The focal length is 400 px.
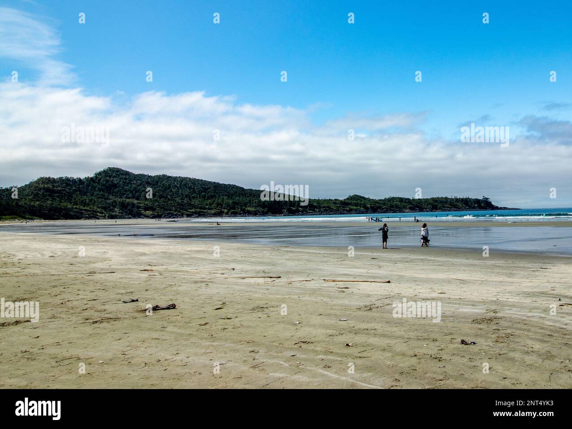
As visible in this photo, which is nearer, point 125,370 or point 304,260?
point 125,370

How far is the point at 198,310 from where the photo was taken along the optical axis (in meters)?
9.16

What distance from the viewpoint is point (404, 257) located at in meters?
21.3

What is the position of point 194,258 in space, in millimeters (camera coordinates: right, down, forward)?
(-4810, 2306, 20839)

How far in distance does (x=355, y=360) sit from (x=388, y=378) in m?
0.74

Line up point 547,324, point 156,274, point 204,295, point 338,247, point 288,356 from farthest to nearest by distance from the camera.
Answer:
point 338,247, point 156,274, point 204,295, point 547,324, point 288,356

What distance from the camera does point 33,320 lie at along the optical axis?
8275 mm

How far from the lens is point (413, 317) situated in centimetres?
829

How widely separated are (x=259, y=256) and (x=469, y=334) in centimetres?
1504

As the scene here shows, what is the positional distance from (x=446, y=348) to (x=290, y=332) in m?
2.69

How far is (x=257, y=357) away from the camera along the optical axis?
6.07 m

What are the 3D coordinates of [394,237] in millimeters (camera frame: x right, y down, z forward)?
(10390, 2225, 38041)

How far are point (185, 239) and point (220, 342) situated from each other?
3149 centimetres

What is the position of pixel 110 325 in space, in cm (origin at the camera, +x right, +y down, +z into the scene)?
(-352, 222, 796)

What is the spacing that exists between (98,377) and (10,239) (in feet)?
120

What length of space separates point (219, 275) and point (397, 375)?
32.5 feet

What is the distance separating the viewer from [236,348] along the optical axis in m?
6.49

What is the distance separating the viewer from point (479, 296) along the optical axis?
34.5 ft

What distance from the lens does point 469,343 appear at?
263 inches

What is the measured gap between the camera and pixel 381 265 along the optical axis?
57.8 feet
